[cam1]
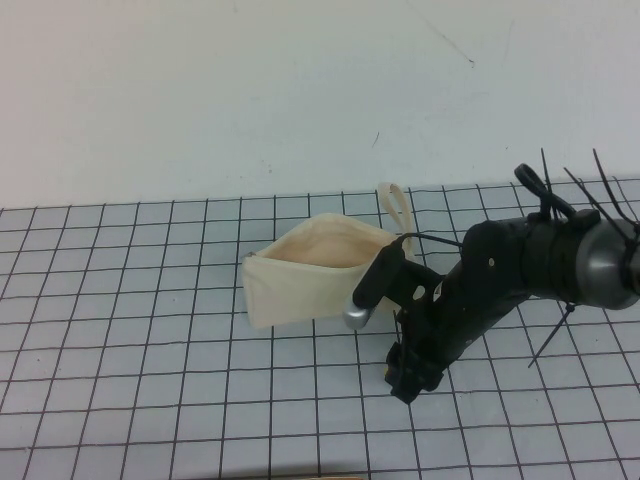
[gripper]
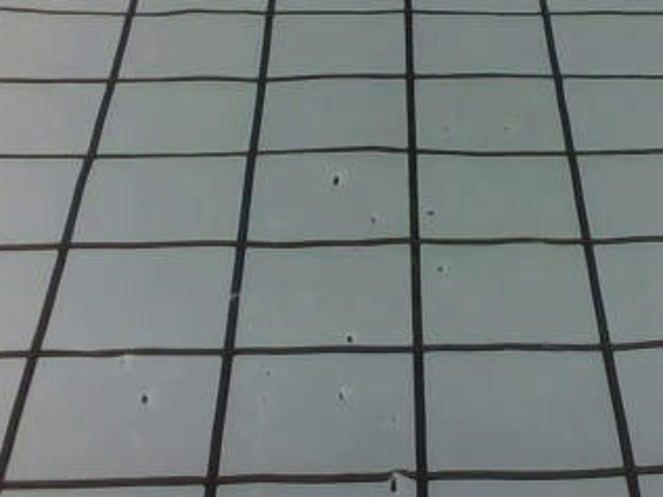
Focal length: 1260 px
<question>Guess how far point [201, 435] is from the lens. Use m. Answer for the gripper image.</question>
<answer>0.388</answer>
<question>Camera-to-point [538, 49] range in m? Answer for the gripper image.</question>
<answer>0.540</answer>
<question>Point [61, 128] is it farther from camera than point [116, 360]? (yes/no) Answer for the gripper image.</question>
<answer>Yes</answer>
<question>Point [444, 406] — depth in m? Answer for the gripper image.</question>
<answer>0.393</answer>
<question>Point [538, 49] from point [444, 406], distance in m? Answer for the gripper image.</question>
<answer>0.207</answer>
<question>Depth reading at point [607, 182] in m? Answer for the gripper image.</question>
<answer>0.471</answer>
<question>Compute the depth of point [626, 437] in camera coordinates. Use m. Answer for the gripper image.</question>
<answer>0.382</answer>
